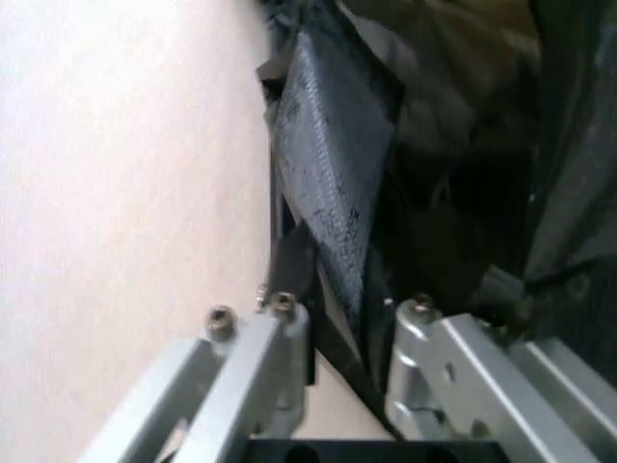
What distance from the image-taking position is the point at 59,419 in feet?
0.575

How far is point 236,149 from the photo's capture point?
238 mm

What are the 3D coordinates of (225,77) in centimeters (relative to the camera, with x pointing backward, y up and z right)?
(-23.8, 8.9, -6.2)

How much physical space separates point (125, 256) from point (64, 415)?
2.91 inches

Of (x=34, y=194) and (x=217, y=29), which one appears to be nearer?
(x=34, y=194)

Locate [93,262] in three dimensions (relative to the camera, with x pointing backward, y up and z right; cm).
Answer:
(-18.9, -1.3, -12.9)

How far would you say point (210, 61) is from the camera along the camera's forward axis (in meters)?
0.234

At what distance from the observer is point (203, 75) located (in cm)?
23.1

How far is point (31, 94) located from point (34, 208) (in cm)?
5.1

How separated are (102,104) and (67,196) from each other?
0.159ft

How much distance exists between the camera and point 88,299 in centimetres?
18.6

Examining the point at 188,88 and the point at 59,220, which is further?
the point at 188,88

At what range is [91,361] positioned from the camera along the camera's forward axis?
0.184 meters

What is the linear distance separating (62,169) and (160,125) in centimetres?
6.0

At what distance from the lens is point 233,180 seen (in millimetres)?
235

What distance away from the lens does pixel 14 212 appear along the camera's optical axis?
0.173 metres

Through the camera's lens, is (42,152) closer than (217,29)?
Yes

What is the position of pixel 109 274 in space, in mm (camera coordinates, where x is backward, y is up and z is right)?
(-192, -19, -122)

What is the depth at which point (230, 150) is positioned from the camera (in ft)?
0.773

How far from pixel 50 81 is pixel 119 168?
0.169 ft

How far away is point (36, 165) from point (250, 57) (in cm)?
15.2
